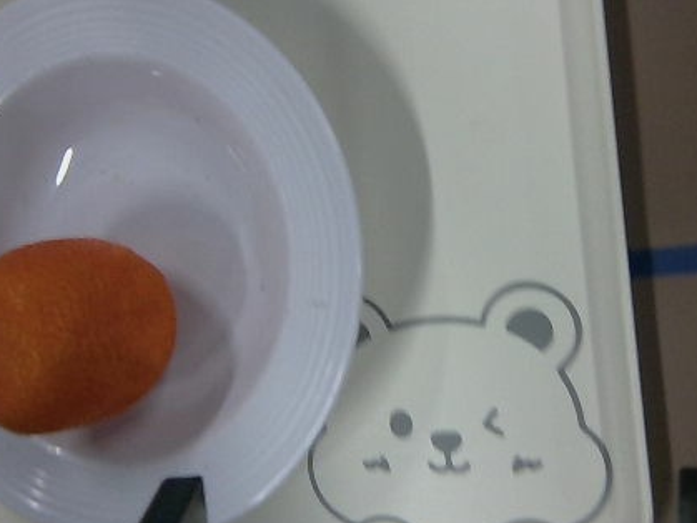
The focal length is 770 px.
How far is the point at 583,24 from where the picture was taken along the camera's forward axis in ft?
0.855

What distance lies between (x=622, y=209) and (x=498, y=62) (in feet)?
0.224

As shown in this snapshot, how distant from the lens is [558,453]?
0.275 metres

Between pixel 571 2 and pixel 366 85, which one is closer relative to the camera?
pixel 571 2

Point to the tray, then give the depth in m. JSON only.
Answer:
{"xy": [509, 62], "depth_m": 0.272}

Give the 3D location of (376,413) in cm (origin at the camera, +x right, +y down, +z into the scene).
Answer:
(1.1, 5.8, 29.8)

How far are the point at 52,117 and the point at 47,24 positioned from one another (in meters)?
0.038

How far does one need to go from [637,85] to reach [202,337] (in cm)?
19.4

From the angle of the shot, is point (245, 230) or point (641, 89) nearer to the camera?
point (641, 89)

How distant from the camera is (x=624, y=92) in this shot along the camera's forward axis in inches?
10.25

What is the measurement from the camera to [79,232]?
34.2 centimetres

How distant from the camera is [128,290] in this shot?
290 mm

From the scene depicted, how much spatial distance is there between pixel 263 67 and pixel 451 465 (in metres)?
0.162

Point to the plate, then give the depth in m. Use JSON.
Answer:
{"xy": [301, 195], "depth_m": 0.281}

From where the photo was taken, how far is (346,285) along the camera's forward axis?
274mm

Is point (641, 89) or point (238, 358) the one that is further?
point (238, 358)

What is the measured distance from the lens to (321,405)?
28.2 cm

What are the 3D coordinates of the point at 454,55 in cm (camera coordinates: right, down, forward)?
(3.9, -7.5, 27.9)

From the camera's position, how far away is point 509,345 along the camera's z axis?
0.279 meters
